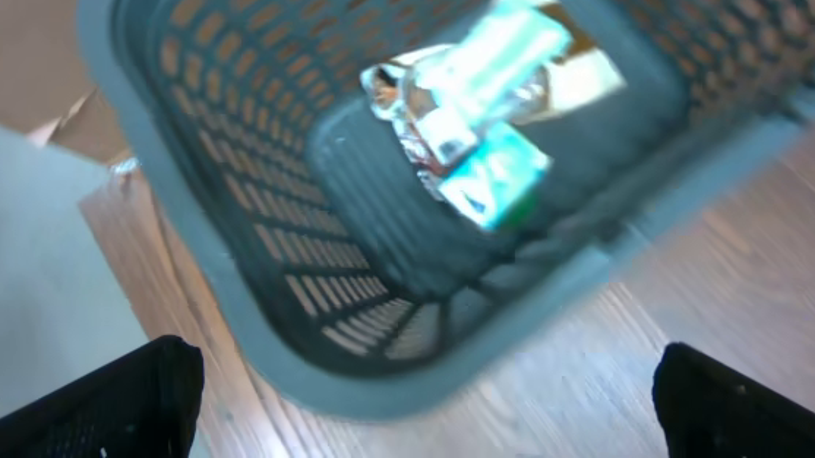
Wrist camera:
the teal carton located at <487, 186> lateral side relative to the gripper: Right
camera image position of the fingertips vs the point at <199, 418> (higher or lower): Higher
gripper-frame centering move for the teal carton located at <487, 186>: 4.9 centimetres to the right and 7.9 centimetres down
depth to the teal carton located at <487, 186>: 35.7 centimetres
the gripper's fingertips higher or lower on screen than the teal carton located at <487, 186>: Lower
